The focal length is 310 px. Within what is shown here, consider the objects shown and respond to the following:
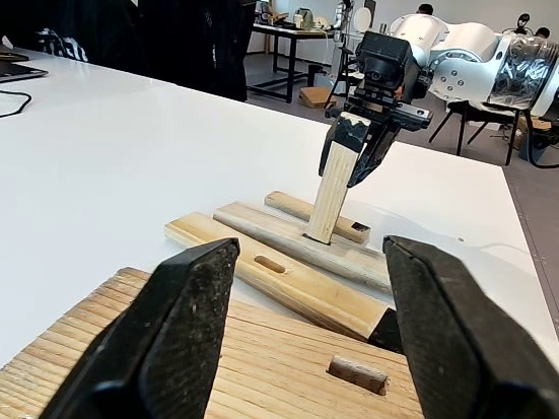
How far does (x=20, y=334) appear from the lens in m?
0.204

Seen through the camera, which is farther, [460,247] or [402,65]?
[460,247]

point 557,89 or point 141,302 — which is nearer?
point 141,302

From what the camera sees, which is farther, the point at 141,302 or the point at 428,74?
the point at 428,74

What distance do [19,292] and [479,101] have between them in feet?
1.403

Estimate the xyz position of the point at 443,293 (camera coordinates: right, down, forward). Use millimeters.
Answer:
(34, 17, 61)

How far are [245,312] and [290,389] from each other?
58 mm

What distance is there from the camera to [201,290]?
7.3 cm

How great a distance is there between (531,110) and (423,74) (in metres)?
0.105

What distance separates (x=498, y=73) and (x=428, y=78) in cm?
6.0

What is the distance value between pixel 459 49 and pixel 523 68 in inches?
2.31

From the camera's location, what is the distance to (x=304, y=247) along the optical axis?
0.289 m

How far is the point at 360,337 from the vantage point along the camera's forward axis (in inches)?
8.20

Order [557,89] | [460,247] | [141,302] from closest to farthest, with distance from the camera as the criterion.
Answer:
[141,302]
[557,89]
[460,247]

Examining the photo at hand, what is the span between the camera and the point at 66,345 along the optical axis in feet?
0.575

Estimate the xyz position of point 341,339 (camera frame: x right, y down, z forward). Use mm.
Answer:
(41, 86, 197)

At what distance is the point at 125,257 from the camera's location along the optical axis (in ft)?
0.895

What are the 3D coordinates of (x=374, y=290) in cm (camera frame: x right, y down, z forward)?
(8.6, 7.4, 26.9)

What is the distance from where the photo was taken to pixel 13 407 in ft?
0.480

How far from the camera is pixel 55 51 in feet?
3.056

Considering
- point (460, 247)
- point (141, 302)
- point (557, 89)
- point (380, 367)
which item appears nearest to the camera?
point (141, 302)

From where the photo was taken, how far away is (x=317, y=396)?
0.165 meters

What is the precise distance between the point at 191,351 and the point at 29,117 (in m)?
0.588
